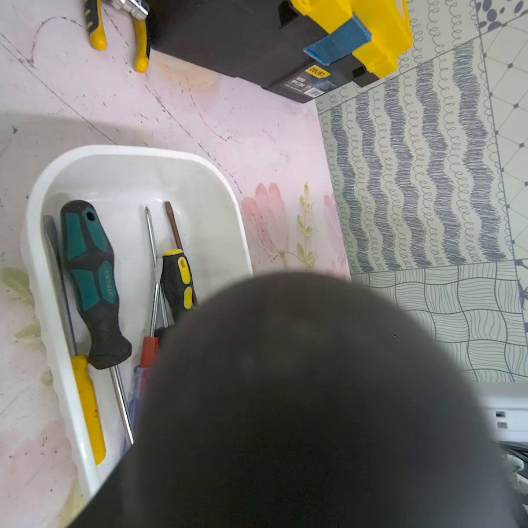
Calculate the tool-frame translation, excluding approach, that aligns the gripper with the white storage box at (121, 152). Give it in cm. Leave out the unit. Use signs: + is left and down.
+7.6, -5.8
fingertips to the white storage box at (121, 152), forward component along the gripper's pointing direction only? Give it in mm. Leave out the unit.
134
